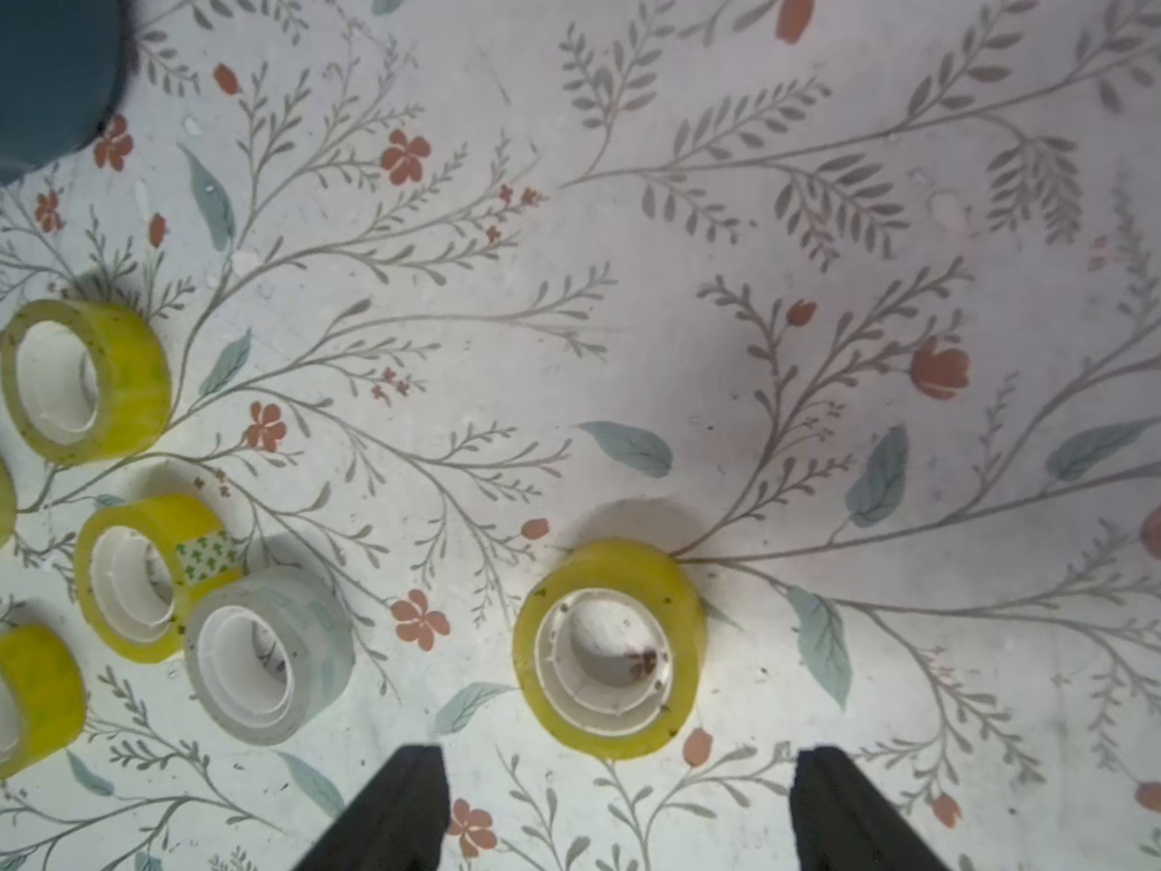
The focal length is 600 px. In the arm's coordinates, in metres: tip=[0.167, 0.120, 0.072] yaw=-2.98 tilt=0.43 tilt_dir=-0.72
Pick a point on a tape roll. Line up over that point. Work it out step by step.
Tape roll: pixel (609, 642)
Where the gripper would land: (676, 645)
Gap right in the image ≈ -0.022 m
Gap up in the image ≈ -0.010 m
Image right, in the arm's axes = (cos(yaw), sin(yaw)) = (cos(-2.98), sin(-2.98)) = (-0.987, -0.161)
Image up, in the arm's axes = (-sin(yaw), cos(yaw)) = (0.161, -0.987)
Move = gap right · image right + gap up · image up = -0.022 · (-0.987, -0.161) + (-0.010) · (0.161, -0.987) = (0.020, 0.013) m
Target = tip + move = (0.167, 0.120) + (0.020, 0.013) = (0.187, 0.133) m
Length of the move = √(0.020² + 0.013²) = 0.024 m
Lined up already (within 0.02 m)? 0.024 ≥ 0.02, so no
